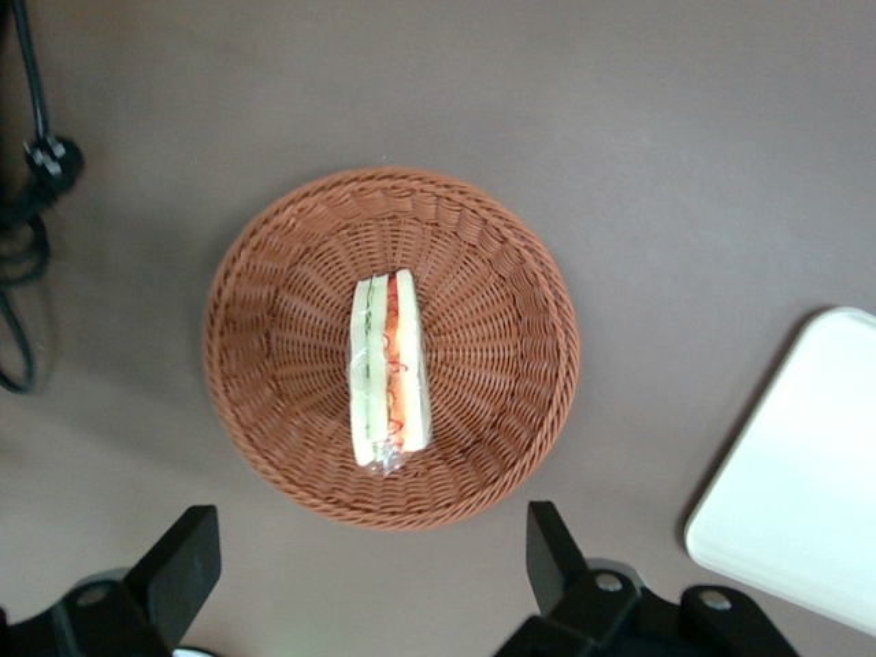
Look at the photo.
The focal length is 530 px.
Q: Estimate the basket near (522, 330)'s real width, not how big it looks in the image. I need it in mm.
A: It's about 292 mm across.
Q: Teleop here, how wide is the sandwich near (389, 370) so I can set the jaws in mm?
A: My estimate is 54 mm.
